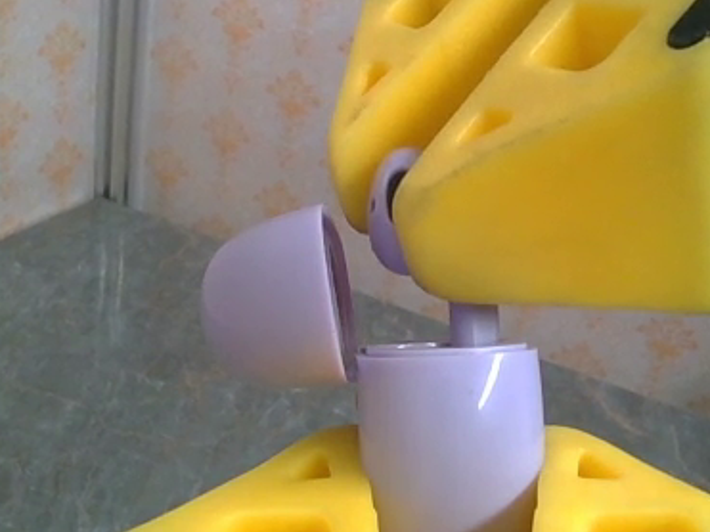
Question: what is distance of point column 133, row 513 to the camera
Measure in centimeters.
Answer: 49.0

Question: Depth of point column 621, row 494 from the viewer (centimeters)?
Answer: 7.4

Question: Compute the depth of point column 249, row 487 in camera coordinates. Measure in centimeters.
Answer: 8.0

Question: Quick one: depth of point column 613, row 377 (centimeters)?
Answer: 73.7

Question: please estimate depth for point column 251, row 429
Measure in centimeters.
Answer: 56.7

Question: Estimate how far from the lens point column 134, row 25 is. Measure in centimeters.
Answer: 79.3

